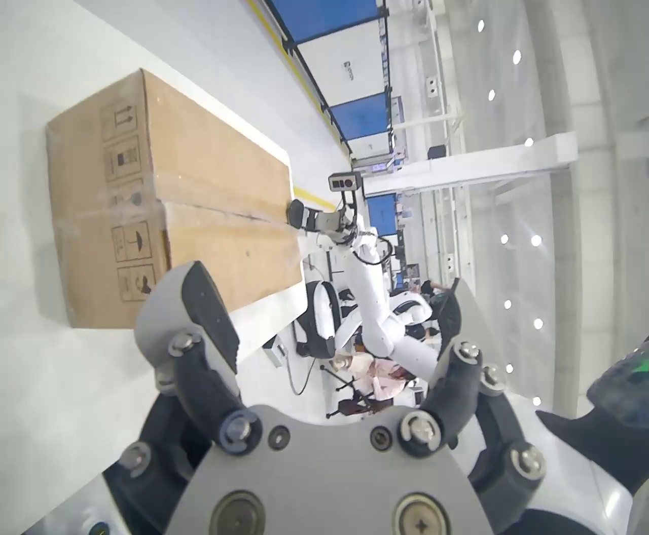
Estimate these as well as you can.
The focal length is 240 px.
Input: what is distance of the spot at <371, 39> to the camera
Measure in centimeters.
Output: Close to 261.5 cm.
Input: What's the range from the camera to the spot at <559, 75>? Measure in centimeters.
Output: It's about 351.5 cm away.
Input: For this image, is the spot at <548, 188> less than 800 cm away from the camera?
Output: Yes.
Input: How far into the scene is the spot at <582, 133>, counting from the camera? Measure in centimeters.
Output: Estimated at 352.8 cm.
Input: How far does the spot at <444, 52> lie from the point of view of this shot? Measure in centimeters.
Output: 506.1 cm from the camera.
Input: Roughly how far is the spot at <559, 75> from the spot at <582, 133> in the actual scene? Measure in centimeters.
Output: It's about 103.6 cm.
